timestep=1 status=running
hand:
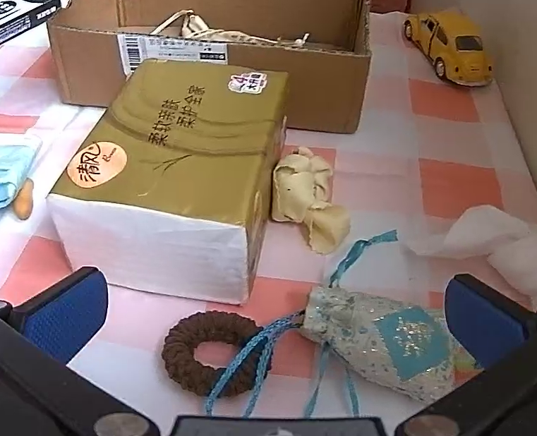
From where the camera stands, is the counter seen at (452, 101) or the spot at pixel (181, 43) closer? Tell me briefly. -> The spot at pixel (181, 43), I think.
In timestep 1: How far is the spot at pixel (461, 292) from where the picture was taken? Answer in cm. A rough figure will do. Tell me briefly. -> It's about 12 centimetres away.
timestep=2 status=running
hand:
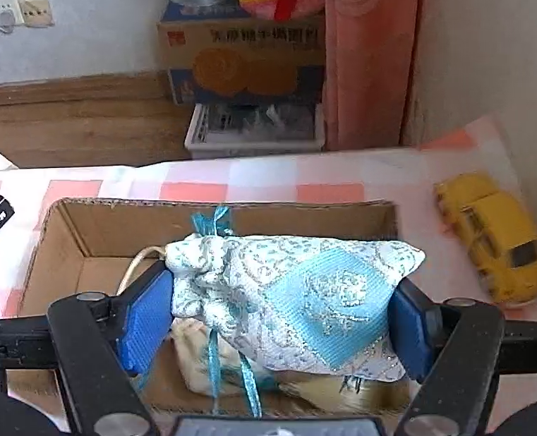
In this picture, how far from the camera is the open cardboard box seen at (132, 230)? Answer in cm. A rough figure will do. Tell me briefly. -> Roughly 36 centimetres.
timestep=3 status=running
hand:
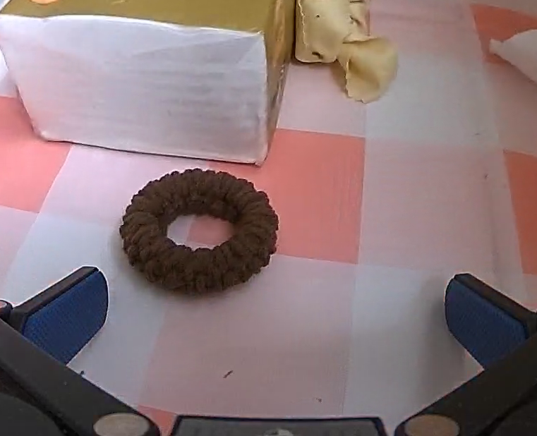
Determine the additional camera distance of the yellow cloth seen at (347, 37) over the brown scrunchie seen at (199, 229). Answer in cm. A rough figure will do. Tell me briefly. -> By about 3 centimetres.
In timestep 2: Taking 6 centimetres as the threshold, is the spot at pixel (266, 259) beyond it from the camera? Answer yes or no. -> Yes.
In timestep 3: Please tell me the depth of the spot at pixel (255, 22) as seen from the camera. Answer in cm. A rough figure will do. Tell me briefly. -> The spot at pixel (255, 22) sits about 14 centimetres away.
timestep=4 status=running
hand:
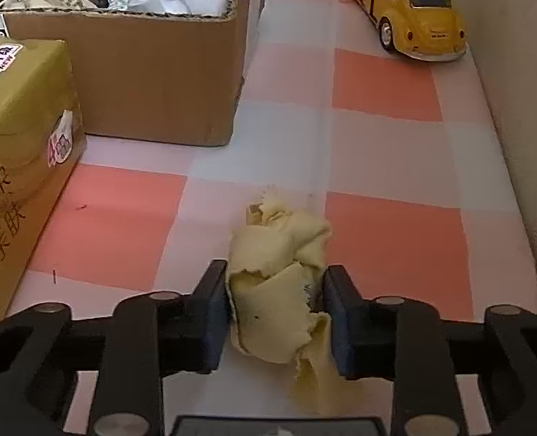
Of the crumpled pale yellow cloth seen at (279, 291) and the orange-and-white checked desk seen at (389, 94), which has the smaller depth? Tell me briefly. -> The crumpled pale yellow cloth is the nearer one.
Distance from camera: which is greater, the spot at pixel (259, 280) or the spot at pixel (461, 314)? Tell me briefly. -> I'd go with the spot at pixel (461, 314).
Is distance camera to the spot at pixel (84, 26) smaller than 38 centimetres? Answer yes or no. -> Yes.
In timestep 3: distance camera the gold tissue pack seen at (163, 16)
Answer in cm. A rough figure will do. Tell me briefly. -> 15 centimetres or so.
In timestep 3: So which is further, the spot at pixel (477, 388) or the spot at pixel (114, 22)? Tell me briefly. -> The spot at pixel (114, 22) sits farther back.
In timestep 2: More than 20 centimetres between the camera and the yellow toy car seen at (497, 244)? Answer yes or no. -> Yes.
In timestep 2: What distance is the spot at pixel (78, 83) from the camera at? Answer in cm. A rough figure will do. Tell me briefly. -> 135 centimetres.
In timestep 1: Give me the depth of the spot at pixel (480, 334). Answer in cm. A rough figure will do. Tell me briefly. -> It's 11 centimetres away.
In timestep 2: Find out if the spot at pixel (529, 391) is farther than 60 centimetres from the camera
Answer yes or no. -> No.
